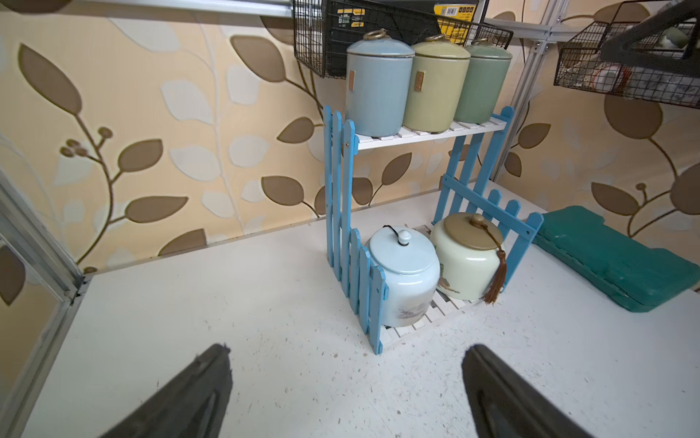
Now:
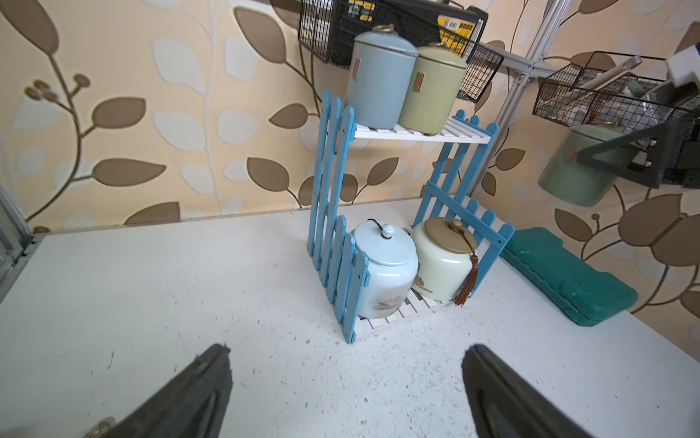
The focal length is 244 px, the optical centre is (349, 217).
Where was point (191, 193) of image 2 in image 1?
[214, 219]
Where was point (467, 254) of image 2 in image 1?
[493, 250]
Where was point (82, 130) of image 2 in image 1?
[111, 177]
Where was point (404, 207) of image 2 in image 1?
[424, 201]
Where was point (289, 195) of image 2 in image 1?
[305, 206]
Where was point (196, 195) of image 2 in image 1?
[218, 220]
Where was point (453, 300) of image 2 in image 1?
[483, 298]
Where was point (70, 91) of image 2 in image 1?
[97, 144]
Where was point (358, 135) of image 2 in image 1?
[361, 147]
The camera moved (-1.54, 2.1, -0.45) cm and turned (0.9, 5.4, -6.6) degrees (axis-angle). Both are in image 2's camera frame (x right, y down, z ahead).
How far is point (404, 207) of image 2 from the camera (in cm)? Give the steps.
Match in image 1: (424, 201)
Lens distortion: small
Corrected for the turn = (424, 201) rotated by (-0.9, -5.4, 6.6) degrees = (401, 212)
Parallax in y = 212 − 207 = 5 px, too small to triangulate
Depth ≈ 75.2 cm
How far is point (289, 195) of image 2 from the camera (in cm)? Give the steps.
Match in image 1: (305, 206)
Lens distortion: small
Corrected for the turn = (305, 206) rotated by (-0.9, -5.4, 6.6) degrees = (282, 203)
Parallax in y = 203 − 195 = 8 px, too small to triangulate
Depth ≈ 63.2 cm
